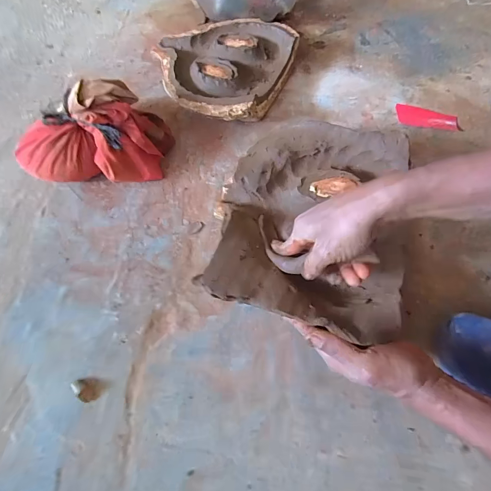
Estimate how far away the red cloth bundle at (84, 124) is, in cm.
52.8
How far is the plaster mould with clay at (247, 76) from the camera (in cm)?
65.1
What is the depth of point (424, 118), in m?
0.59
